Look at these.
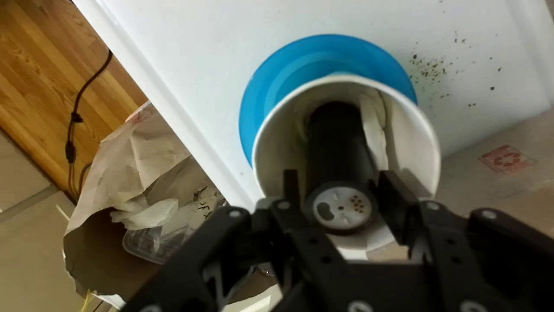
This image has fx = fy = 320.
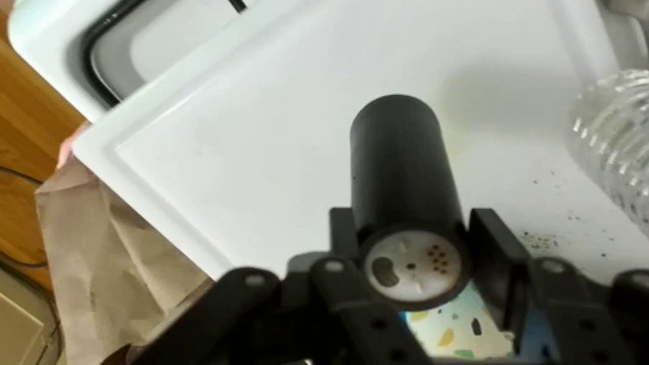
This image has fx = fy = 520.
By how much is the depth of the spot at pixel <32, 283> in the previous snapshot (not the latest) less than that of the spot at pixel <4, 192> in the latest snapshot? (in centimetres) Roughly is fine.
28
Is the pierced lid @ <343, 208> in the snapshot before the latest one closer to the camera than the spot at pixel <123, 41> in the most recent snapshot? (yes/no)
yes
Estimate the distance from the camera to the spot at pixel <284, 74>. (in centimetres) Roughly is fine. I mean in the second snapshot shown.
29
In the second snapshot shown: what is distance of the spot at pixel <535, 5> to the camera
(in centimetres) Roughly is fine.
28
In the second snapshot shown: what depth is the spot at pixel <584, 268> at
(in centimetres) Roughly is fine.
38
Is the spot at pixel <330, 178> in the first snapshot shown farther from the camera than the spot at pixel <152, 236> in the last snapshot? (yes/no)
no
